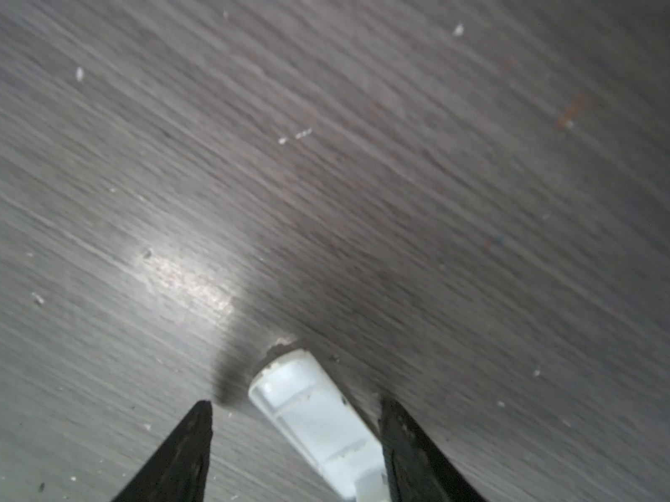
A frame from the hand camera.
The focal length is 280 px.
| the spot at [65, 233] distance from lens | 78 mm |
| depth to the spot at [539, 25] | 68 mm |
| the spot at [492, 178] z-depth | 77 mm |
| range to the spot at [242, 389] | 96 mm |
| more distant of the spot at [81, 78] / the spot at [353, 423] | The spot at [353, 423] |
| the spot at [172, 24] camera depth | 64 mm |
